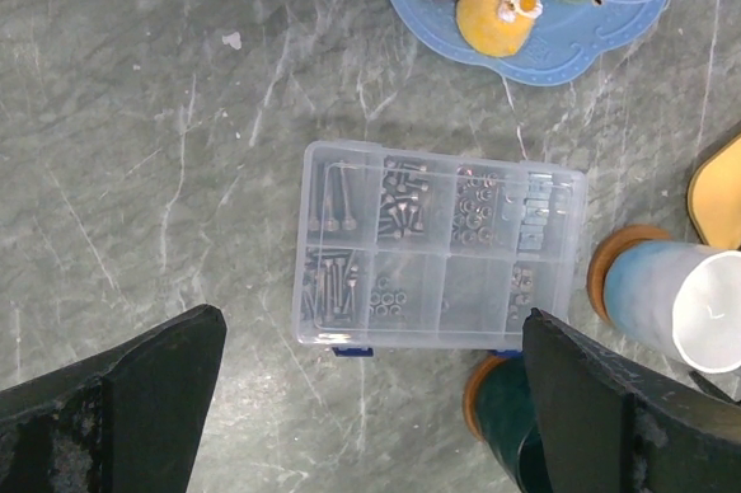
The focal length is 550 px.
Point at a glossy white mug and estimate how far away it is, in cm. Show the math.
Position in the image: (688, 292)
Edges: (680, 361), (696, 246)
Size in pixels = √((696 − 680)² + (361 − 246)²) = 116 px
Actual size ≈ 8.1 cm
Distance = focal length × actual size ÷ size in pixels = 550 × 8.1 ÷ 116 = 38.4 cm
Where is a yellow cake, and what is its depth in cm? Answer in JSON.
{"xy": [500, 6], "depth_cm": 35.9}
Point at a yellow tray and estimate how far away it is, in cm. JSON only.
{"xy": [732, 184], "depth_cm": 47.7}
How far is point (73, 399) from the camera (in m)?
0.082
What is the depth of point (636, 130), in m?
0.448
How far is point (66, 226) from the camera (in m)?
0.355
